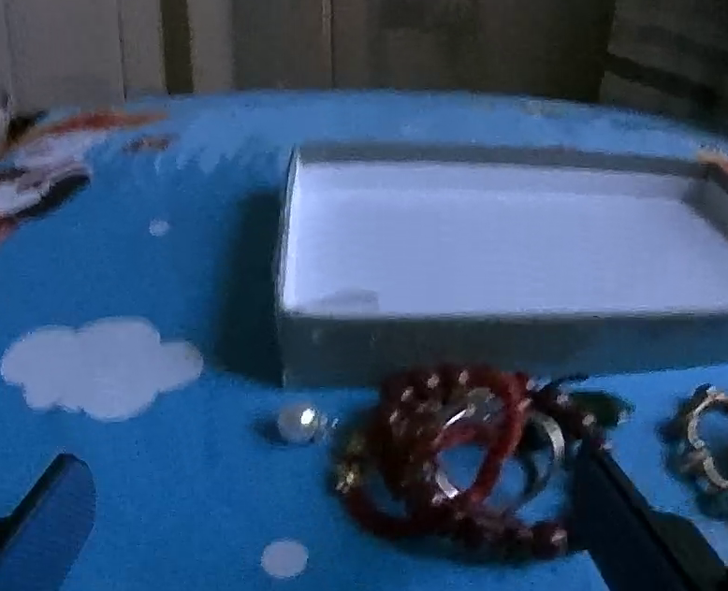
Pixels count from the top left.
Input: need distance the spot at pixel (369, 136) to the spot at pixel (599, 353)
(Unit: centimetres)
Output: The distance is about 29.5 cm.
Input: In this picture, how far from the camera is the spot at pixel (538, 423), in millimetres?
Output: 182 mm.
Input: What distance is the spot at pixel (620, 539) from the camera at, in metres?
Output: 0.086 m.
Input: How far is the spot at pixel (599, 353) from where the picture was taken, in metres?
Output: Around 0.207 m.
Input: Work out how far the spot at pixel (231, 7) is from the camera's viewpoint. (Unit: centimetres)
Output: That's 90.8 cm.
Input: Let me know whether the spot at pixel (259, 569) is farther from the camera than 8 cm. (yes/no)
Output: yes
